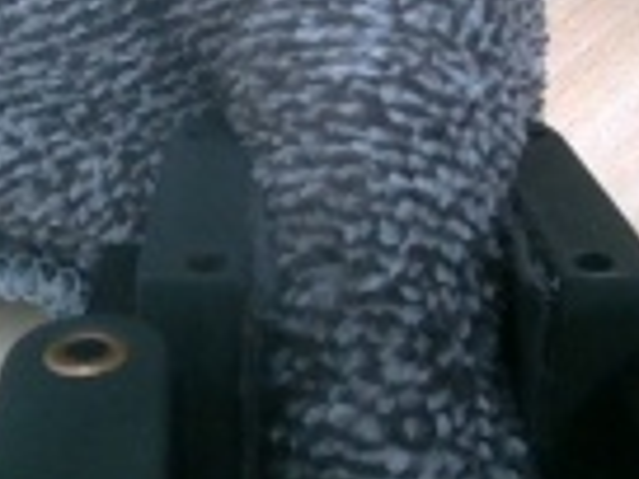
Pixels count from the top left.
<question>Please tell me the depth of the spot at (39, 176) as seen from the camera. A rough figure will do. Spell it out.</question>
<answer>Nine centimetres</answer>
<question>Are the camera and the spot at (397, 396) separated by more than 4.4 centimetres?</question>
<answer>Yep</answer>
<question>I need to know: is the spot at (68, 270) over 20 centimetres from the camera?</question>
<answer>Nope</answer>
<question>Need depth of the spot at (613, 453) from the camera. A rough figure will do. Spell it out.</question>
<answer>Eight centimetres</answer>
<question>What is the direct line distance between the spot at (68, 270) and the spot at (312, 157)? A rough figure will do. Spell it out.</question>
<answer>Three centimetres</answer>
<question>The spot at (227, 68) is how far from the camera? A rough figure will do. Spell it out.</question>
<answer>Nine centimetres</answer>
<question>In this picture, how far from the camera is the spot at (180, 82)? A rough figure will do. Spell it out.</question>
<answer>Nine centimetres</answer>
